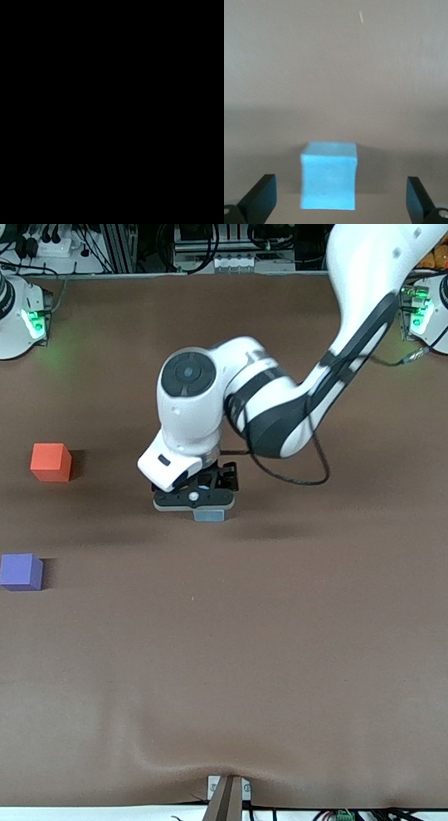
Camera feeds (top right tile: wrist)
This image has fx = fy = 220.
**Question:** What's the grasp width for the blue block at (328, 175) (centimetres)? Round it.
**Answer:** To grasp the blue block at (328, 175), the gripper must open about 6 centimetres.

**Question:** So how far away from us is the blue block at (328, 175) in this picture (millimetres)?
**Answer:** The distance from the camera to the blue block at (328, 175) is 238 millimetres.

